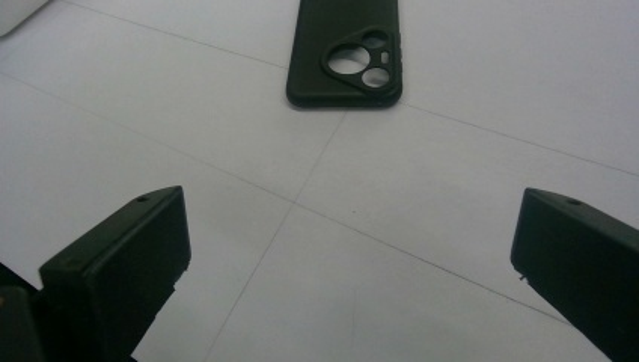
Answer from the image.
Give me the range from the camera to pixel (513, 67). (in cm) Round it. 22 cm.
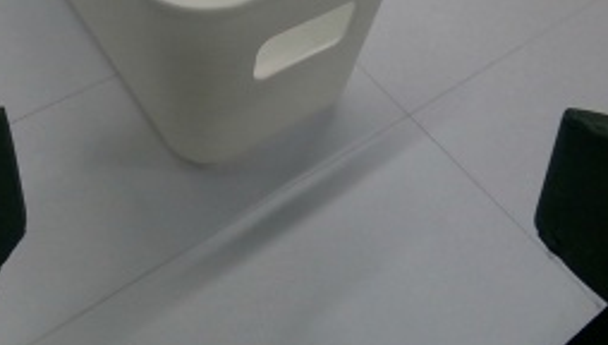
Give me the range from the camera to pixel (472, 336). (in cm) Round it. 20 cm.
